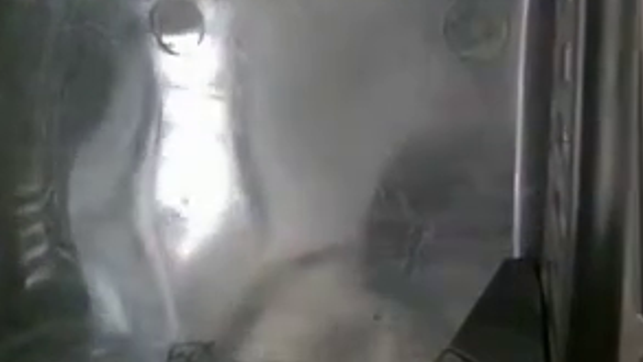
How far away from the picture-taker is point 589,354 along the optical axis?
0.06 m

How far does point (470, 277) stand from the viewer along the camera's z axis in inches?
7.39

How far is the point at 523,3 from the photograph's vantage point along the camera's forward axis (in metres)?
0.18

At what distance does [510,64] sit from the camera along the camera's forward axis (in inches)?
7.04
